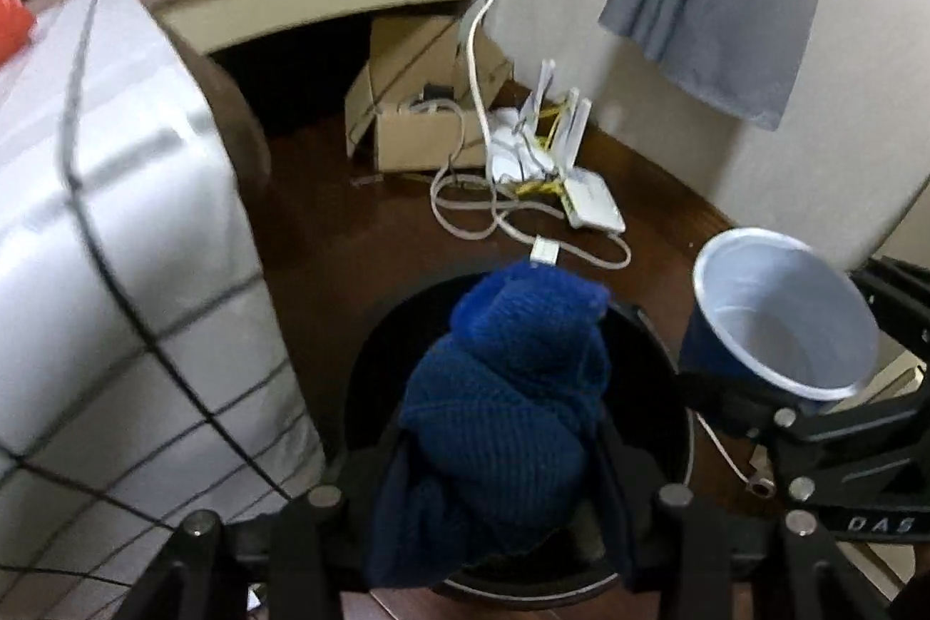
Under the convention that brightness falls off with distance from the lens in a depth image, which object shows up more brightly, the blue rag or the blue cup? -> the blue rag
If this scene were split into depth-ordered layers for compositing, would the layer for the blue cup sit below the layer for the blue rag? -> yes
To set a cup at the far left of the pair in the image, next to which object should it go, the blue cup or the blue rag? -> the blue rag
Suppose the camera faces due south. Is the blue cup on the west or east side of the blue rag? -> west
